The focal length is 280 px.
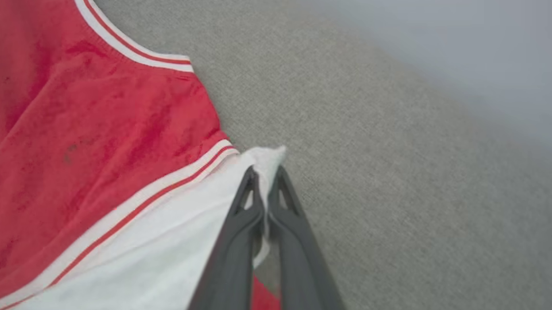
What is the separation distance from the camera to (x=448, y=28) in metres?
0.362

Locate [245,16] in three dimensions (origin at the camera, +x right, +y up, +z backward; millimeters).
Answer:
(-30, 136, -272)

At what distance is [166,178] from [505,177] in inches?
10.24

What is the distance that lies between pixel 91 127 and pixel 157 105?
1.72 inches

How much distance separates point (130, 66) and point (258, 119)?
0.359ft

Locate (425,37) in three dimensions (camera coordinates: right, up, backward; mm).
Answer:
(203, 161, -386)

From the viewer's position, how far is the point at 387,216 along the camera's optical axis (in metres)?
0.194

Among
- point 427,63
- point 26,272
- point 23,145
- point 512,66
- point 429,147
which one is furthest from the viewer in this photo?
point 427,63

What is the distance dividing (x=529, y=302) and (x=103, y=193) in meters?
0.278

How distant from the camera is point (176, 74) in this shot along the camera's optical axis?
8.17 inches

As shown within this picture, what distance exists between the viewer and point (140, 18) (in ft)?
0.813

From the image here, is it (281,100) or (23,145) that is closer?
(23,145)

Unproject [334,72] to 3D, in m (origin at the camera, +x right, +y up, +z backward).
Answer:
(0.052, 0.075, -0.254)

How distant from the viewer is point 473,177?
22.4 centimetres

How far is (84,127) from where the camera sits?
0.175 metres

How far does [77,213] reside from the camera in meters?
0.147

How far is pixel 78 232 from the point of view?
0.464 feet

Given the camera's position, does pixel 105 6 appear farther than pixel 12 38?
Yes

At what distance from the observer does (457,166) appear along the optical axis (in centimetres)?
22.6

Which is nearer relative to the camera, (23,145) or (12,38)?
(23,145)

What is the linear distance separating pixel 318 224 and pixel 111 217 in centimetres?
12.4

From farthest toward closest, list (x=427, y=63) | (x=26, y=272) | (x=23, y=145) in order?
(x=427, y=63), (x=23, y=145), (x=26, y=272)

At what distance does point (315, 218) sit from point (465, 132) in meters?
0.163
